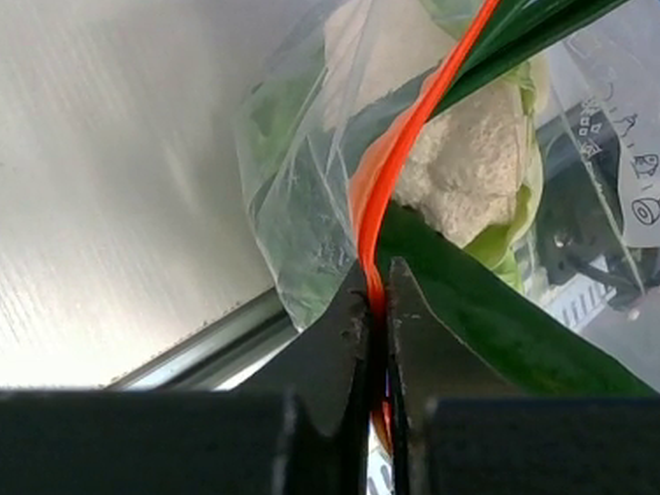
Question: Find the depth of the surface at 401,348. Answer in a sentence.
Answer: From the viewpoint of this photo, the surface at 401,348 is 3.8 inches away.

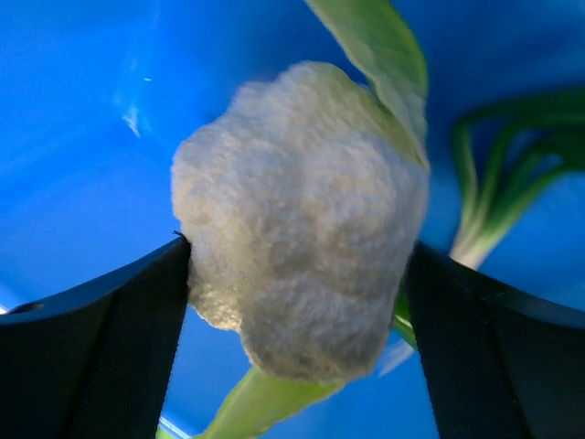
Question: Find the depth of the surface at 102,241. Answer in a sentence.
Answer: From the viewpoint of this photo, the surface at 102,241 is 8.8 inches away.

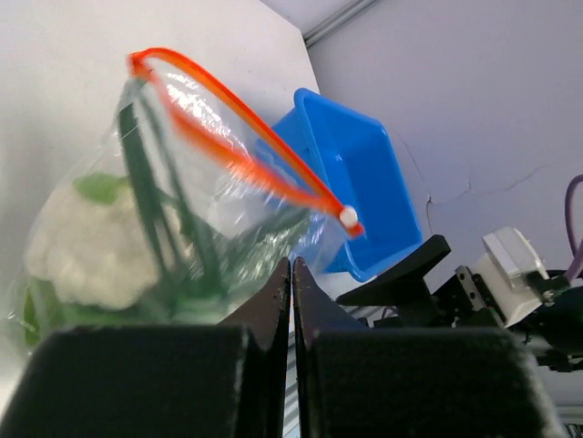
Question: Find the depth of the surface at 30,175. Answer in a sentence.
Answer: From the viewpoint of this photo, the surface at 30,175 is 12.6 inches away.

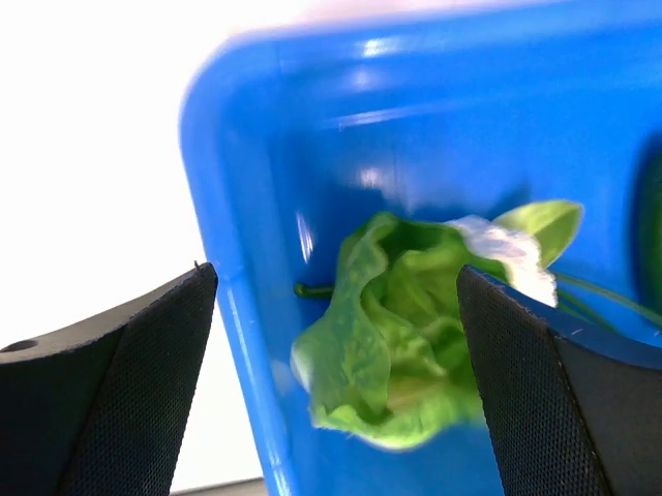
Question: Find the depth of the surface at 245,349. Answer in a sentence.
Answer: From the viewpoint of this photo, the surface at 245,349 is 8.2 inches away.

